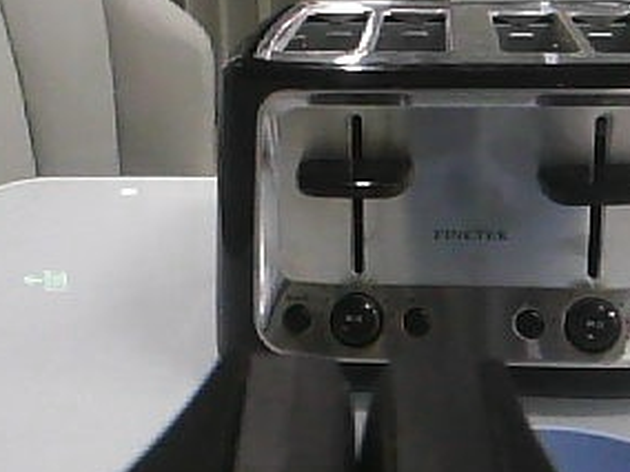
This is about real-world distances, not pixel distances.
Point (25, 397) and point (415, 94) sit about 10 inches from each other.
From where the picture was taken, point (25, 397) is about 23 inches away.
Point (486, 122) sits 20 inches from the camera.
